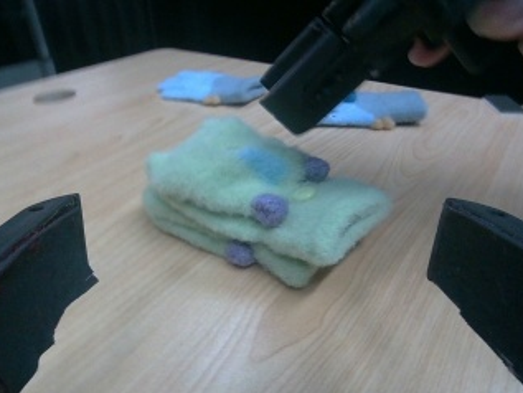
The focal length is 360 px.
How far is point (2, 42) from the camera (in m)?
1.361
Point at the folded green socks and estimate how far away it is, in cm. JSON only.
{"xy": [263, 198], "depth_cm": 16.4}
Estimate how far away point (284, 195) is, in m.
0.172
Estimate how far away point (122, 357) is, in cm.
14.4
